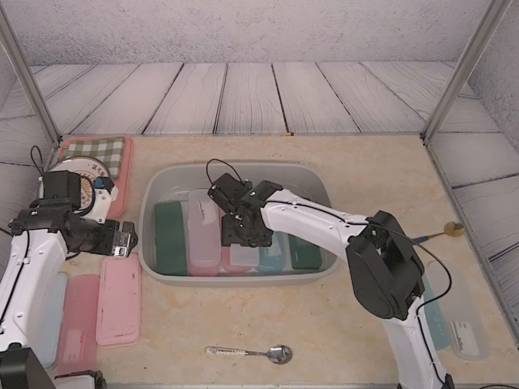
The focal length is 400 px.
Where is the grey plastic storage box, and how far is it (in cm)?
(175, 236), 96.5 cm
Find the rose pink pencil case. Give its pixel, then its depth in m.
(78, 343), 0.824 m
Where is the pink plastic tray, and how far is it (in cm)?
(122, 184), 111.0 cm
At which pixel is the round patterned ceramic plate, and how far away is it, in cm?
(88, 169), 112.1 cm
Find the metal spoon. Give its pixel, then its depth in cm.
(281, 354), 79.6 cm
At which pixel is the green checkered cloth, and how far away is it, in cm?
(108, 150), 118.5 cm
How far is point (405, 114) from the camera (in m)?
1.23
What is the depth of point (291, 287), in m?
0.92
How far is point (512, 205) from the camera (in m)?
0.92
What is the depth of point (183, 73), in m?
1.10
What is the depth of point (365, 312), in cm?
58.1
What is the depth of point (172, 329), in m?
0.85
